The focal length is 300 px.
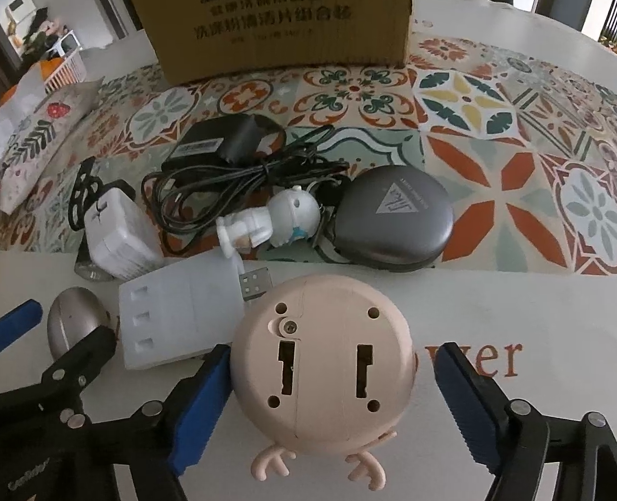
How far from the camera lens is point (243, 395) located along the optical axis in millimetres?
93

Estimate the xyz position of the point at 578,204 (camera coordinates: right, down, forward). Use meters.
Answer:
(0.184, -0.036, 0.139)

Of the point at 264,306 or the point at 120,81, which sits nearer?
the point at 264,306

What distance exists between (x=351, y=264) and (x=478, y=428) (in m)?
0.10

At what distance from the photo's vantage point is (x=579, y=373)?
9.8cm

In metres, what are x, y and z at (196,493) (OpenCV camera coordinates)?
(-0.062, 0.122, 0.106)

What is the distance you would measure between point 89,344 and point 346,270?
0.14 meters

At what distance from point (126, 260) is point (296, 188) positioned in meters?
0.10

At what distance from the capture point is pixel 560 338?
4.29 inches

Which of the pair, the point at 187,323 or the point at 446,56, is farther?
the point at 446,56

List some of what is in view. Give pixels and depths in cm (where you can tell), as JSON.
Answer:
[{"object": "patterned mat", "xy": [499, 154], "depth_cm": 16.4}, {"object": "silver case", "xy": [75, 324]}]

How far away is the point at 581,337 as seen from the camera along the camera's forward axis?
10.6 centimetres

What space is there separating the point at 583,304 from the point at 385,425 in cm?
13.9

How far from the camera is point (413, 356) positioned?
0.10 metres

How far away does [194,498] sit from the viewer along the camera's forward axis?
104 millimetres

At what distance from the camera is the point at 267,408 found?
8.7cm

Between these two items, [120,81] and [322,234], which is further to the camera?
[120,81]

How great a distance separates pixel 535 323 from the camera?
0.12 meters
